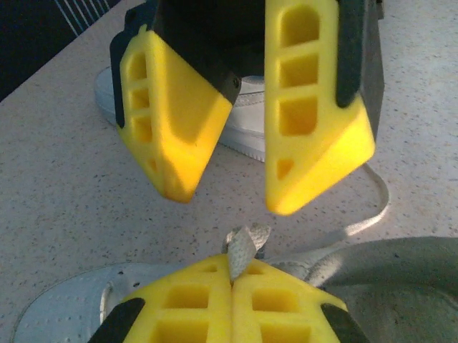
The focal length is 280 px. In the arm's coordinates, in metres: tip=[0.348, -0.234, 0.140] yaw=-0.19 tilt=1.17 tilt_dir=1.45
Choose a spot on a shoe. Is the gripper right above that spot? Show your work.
Shoe: at (242, 135)
Going straight down, the gripper lands at: (232, 273)
Gap right in the picture ≈ -0.007 m (as if seen from straight overhead; perspective puts the point's pixel right of the landing spot)
Gap up in the picture ≈ 0.162 m
Picture right, in the arm's axes = (cos(yaw), sin(yaw)) = (cos(-0.19), sin(-0.19)) = (0.982, -0.189)
Picture up, in the arm's axes = (-sin(yaw), cos(yaw)) = (0.189, 0.982)
Move = gap right × picture right + gap up × picture up = -0.007 × (0.982, -0.189) + 0.162 × (0.189, 0.982) = (0.024, 0.160) m
Target = tip + move = (0.348, -0.234) + (0.024, 0.160) = (0.372, -0.074) m
Length of the move = √(0.024² + 0.160²) = 0.162 m
Lined up (within 0.02 m)? 0.162 ≥ 0.02, so no
